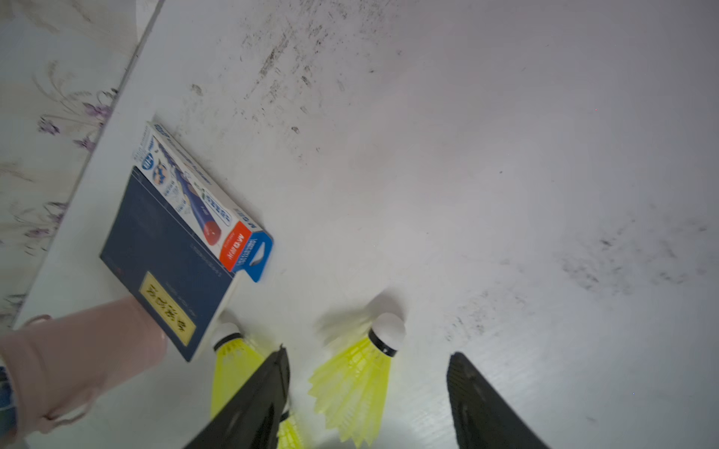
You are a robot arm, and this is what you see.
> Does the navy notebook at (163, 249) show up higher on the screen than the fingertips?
yep
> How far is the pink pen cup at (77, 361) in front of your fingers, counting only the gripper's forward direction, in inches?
3.8 in
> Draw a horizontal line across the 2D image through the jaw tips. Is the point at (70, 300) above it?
yep
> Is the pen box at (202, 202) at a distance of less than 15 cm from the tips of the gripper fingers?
nope
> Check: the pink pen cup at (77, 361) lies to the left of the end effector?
yep
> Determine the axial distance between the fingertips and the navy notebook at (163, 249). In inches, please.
7.2 in
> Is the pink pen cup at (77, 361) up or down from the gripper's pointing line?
down
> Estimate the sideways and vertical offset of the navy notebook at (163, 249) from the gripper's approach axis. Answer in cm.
left: 22.9 cm / down: 6.6 cm
